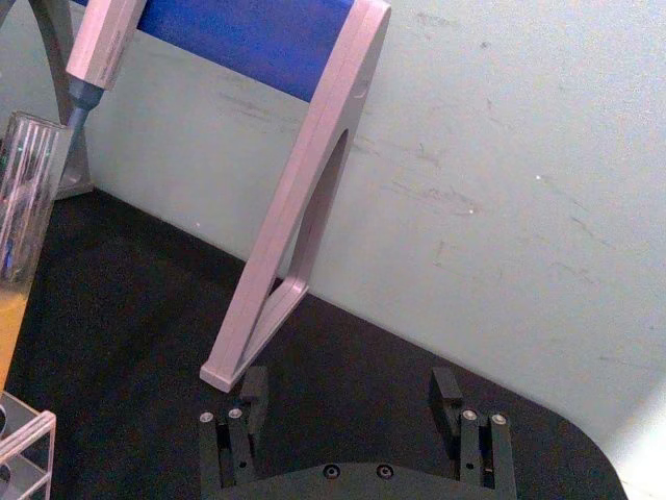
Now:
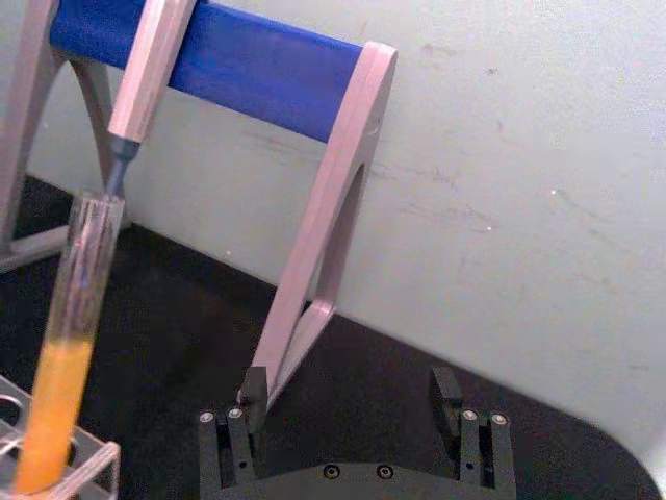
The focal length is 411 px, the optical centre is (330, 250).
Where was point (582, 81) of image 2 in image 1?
[575, 63]
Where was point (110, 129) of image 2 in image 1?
[70, 70]
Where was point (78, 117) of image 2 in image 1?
[36, 66]
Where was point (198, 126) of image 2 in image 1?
[170, 86]
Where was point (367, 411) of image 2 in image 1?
[337, 394]
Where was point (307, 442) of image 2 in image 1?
[272, 423]
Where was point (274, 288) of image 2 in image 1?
[244, 264]
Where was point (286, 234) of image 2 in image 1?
[260, 208]
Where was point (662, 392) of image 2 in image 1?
[627, 383]
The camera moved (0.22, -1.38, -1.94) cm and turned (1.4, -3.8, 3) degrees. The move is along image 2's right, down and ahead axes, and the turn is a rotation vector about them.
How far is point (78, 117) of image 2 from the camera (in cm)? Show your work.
Match in image 1: (36, 66)
Lens distortion: small
Without the rotation = (36, 66) rotated by (-1.4, 3.8, -3) degrees = (70, 100)
Disparity in y = 100 - 117 = -17 px
Pixels from centre = 100 - 250 = -150 px
Depth = (focal length * move down - pixels from centre * move ahead) / disparity = (411 * (-1.38) - (-150) * (-1.94)) / (-17) = (-567.18 - 291) / (-17) = -858.18 / (-17) = 50.5 cm
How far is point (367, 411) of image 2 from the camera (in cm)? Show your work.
Match in image 1: (337, 394)
Lens distortion: small
Without the rotation = (337, 394) rotated by (-1.4, 3.8, -3) degrees = (372, 405)
Disparity in y = 405 - 411 = -6 px, too small to triangulate
Depth ~ 34.7 cm
